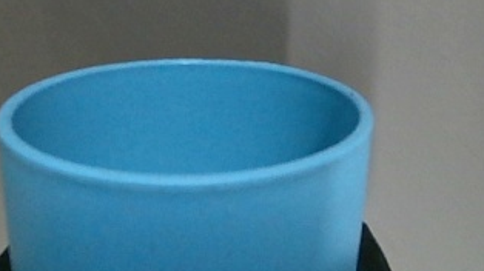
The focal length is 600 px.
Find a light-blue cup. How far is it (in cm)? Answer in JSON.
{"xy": [187, 194], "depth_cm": 9.3}
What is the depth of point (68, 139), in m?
0.14
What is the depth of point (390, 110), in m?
0.19
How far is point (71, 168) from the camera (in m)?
0.10
